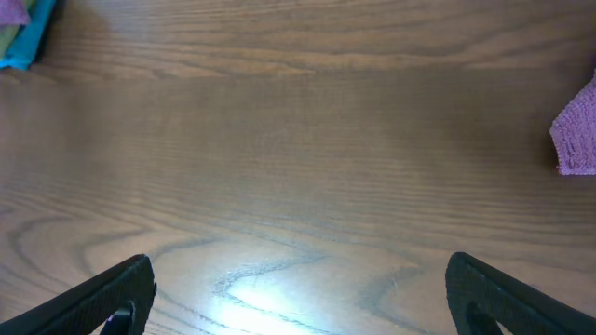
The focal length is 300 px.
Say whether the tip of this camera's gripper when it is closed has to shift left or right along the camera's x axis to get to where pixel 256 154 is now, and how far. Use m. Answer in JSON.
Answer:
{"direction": "left", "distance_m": 0.040}

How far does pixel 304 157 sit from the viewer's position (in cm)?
29.7

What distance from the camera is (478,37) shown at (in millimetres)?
274

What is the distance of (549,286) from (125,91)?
47.1cm

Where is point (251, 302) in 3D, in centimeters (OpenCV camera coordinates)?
(-4.1, 12.9, 28.3)

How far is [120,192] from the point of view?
35.0 centimetres

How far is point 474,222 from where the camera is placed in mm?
246

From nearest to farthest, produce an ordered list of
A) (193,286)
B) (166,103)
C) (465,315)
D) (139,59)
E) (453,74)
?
(465,315) < (453,74) < (193,286) < (166,103) < (139,59)

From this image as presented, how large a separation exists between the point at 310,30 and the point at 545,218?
0.273m

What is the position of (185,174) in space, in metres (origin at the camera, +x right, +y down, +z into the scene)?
(-0.120, 0.009, 0.331)

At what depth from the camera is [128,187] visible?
0.349 m

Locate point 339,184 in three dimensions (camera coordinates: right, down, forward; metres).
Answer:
(0.041, 0.017, 0.282)

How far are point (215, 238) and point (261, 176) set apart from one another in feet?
0.257

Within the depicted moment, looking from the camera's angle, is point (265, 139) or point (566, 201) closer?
point (566, 201)

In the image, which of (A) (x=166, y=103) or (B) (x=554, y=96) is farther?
(A) (x=166, y=103)

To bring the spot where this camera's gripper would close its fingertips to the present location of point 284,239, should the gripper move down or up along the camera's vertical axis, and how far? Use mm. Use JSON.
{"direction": "down", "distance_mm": 35}

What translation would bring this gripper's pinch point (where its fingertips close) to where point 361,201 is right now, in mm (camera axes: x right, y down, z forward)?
(60, -3, 179)

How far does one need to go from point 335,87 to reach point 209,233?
19.5 cm

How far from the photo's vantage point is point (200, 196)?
0.320m

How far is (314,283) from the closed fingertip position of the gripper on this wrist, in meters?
0.190

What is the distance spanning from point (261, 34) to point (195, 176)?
174mm

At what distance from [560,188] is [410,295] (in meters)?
0.144

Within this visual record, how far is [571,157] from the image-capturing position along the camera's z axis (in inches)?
8.97

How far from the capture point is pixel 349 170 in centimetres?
28.2

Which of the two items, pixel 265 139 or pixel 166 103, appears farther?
pixel 166 103

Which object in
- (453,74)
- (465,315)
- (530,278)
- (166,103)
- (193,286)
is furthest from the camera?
(166,103)

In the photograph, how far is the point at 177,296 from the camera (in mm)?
305
